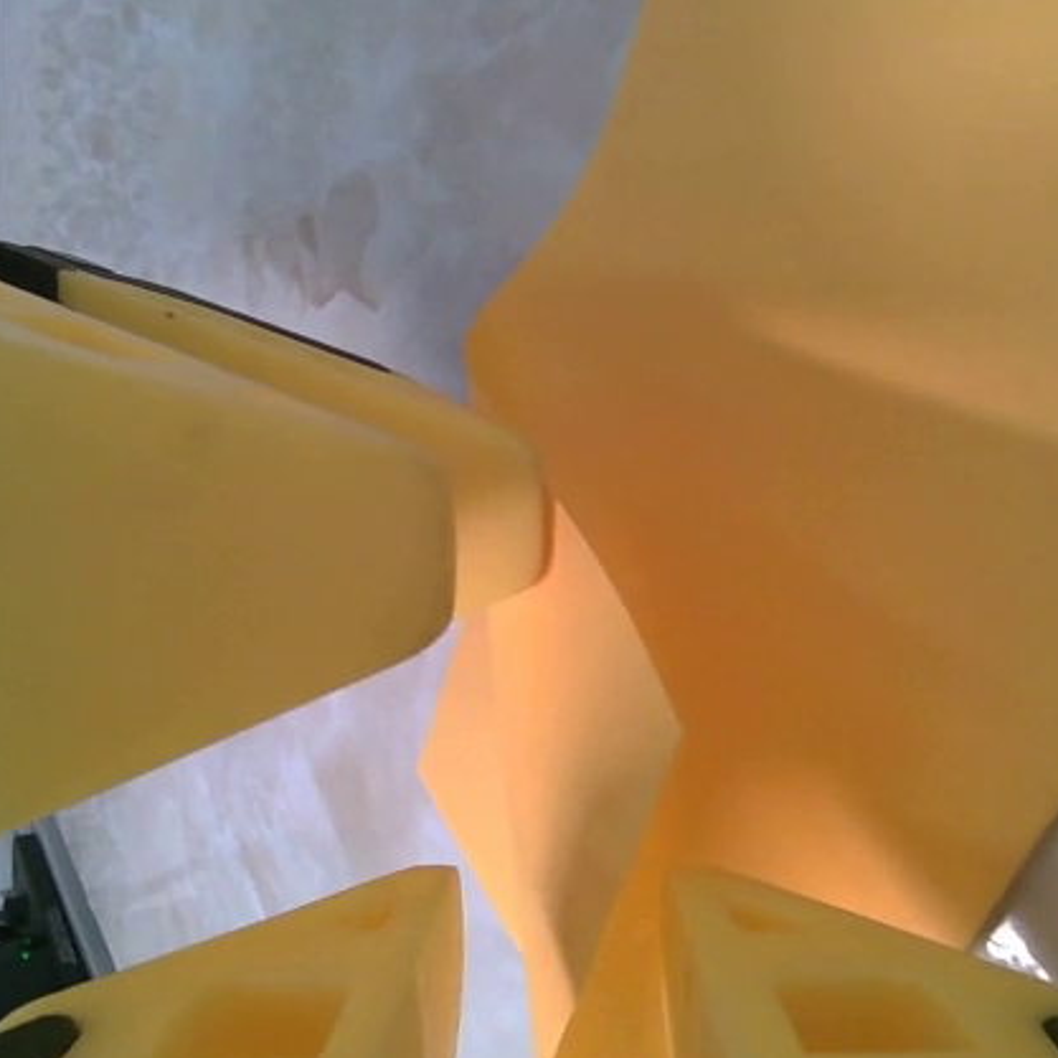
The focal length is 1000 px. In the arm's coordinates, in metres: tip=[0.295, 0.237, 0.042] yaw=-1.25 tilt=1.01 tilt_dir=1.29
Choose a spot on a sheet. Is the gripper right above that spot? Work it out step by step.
Sheet: at (889, 424)
Going straight down, the gripper lands at: (770, 861)
Error right in the picture ≈ 0.017 m
Error up in the picture ≈ 0.046 m
Picture right, in the arm's axes = (cos(yaw), sin(yaw)) = (cos(-1.25), sin(-1.25)) = (0.315, -0.949)
Picture up, in the arm's axes = (-sin(yaw), cos(yaw)) = (0.949, 0.315)
Move = error right * picture right + error up * picture up = 0.017 * (0.315, -0.949) + 0.046 * (0.949, 0.315) = (0.049, -0.002) m
New position = tip + move = (0.295, 0.237) + (0.049, -0.002) = (0.344, 0.235) m
Length of the move = sqrt(0.049^2 + (-0.002)^2) = 0.049 m
Lined up (within 0.02 m)? 0.049 >= 0.02, so no
